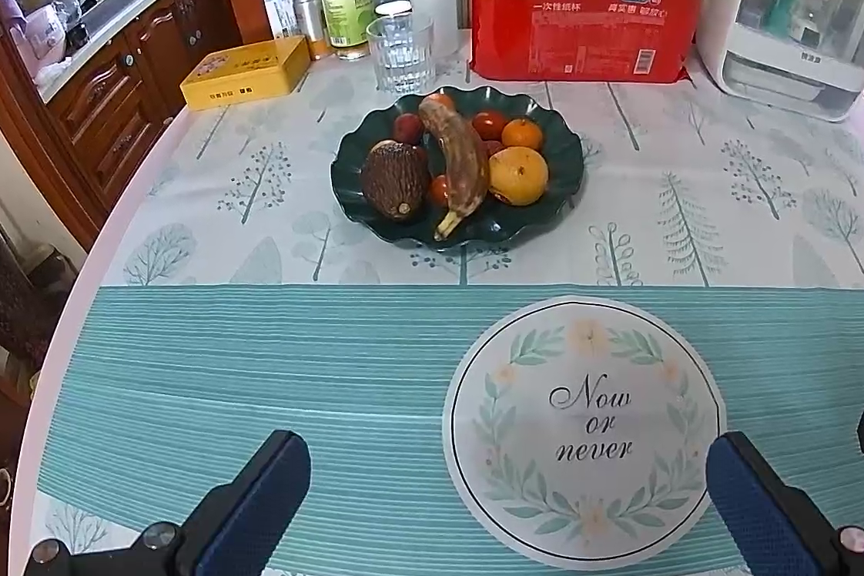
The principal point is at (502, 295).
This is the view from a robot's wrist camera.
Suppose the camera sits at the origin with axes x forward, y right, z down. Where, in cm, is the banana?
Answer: (38.9, -4.0, -14.2)
